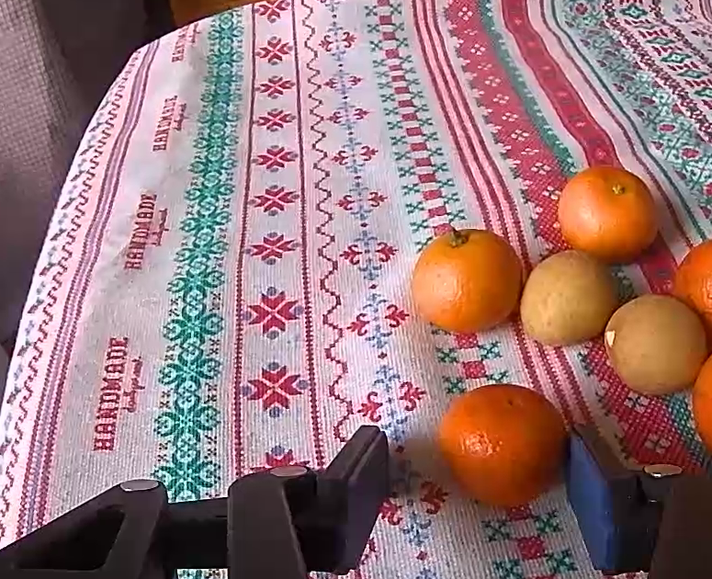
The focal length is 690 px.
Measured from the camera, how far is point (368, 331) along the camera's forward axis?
201 millimetres

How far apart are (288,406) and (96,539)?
9.9cm

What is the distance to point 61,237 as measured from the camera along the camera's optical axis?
25.4 cm

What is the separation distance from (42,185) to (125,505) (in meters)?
0.420

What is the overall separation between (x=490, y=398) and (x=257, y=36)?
25.1 cm

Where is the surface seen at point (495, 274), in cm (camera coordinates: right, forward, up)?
(3.8, 18.6, 0.4)

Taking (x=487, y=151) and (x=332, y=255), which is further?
(x=487, y=151)

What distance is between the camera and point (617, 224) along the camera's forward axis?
20.0 cm

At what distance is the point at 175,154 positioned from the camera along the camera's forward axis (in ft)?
0.909

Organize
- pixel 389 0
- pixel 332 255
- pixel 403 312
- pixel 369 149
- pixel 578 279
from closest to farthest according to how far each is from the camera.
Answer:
pixel 578 279 < pixel 403 312 < pixel 332 255 < pixel 369 149 < pixel 389 0

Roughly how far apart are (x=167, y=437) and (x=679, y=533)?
5.51 inches

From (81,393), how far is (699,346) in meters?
0.175

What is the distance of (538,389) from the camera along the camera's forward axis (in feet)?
0.597

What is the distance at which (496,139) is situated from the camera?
0.269 metres

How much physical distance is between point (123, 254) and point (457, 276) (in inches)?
4.82

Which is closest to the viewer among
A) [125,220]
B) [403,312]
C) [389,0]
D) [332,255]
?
[403,312]

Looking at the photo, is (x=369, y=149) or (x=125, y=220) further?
(x=369, y=149)

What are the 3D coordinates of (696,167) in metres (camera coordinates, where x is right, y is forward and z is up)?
(0.131, 0.241, 0.048)

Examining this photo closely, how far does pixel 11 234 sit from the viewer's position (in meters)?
0.468

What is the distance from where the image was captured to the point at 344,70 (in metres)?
0.319

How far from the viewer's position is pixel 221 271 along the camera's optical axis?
0.224 meters

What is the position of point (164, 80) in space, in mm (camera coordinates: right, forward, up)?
(-97, 318, 100)
